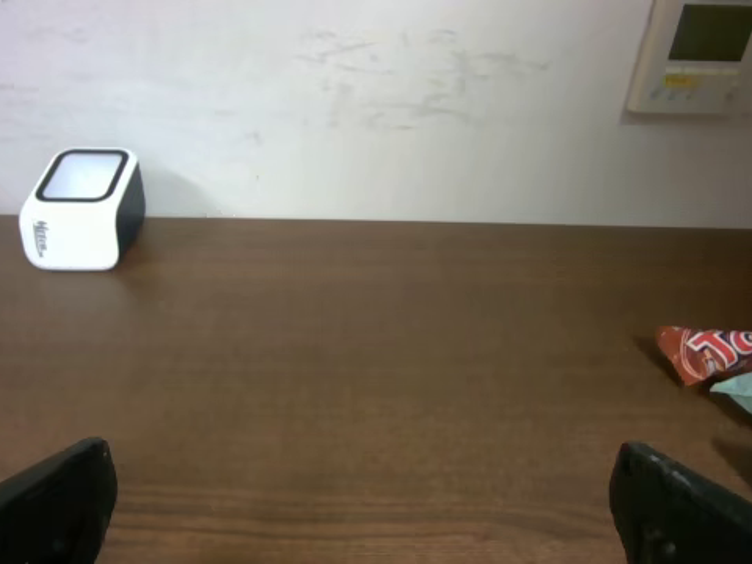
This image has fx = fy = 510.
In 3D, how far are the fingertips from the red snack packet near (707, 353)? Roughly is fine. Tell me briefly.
approx 374 mm
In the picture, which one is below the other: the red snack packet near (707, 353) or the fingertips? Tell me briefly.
The fingertips appear below the red snack packet near (707, 353) in the picture.
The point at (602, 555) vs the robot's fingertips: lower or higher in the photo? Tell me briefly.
In the photo, the point at (602, 555) appears lower than the robot's fingertips.
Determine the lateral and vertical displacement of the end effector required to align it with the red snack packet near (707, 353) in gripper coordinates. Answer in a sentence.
The gripper should go 252 mm to the right and 130 mm down.
